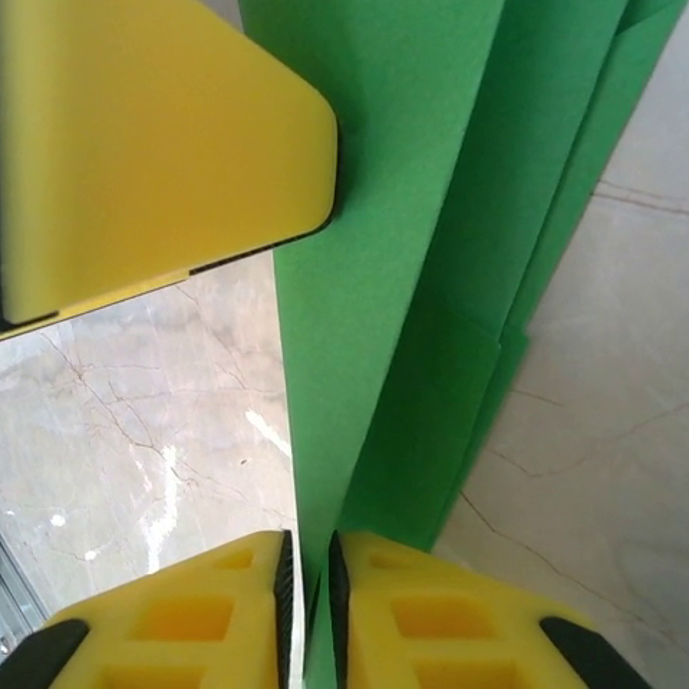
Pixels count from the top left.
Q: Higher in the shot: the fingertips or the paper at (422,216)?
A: the paper at (422,216)
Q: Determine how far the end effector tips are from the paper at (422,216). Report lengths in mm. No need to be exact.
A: 58
